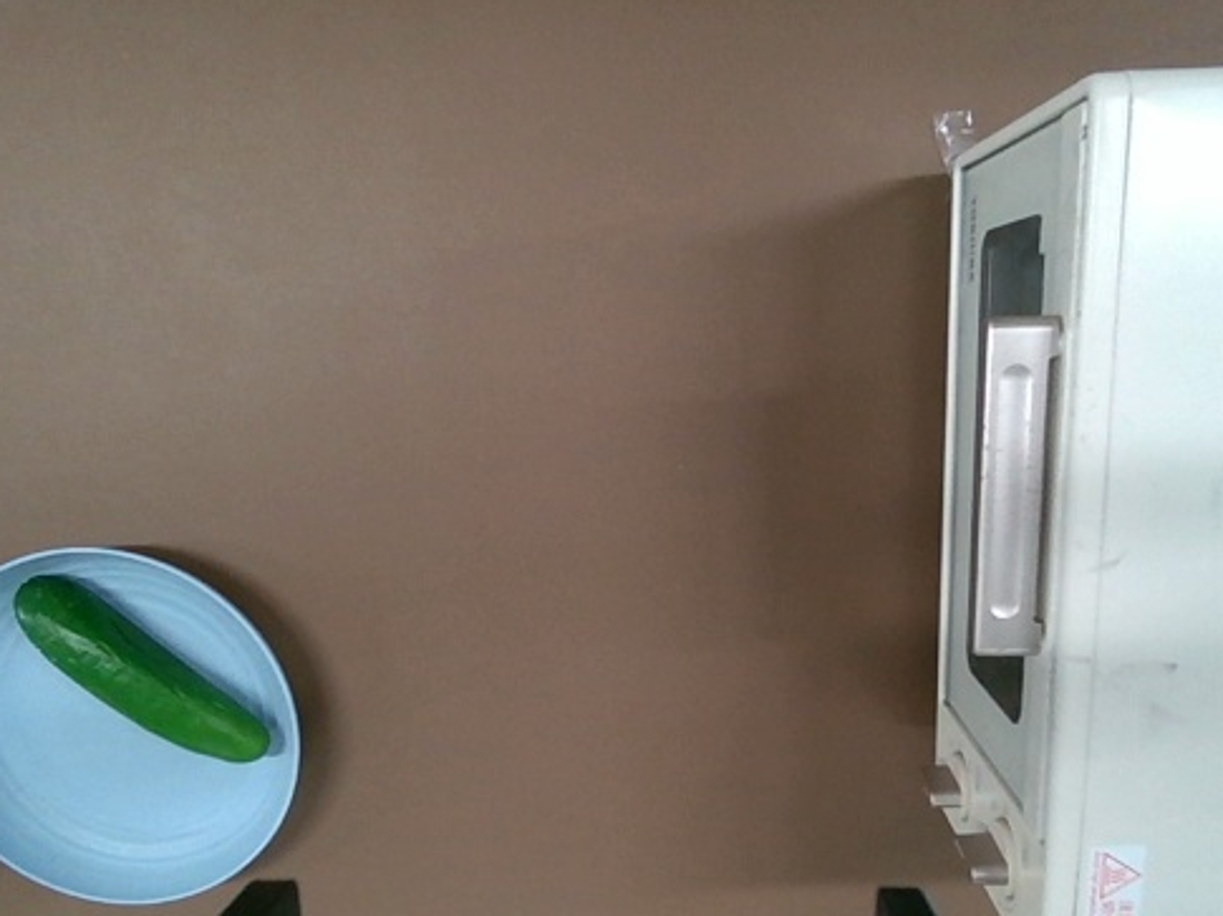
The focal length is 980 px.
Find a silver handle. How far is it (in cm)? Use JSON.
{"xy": [1022, 344], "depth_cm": 36.6}
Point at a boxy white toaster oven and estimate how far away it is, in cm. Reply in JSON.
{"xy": [1201, 728], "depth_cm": 38.1}
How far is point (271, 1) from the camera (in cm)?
50.9
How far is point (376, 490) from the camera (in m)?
0.568
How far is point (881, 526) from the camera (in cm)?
57.6
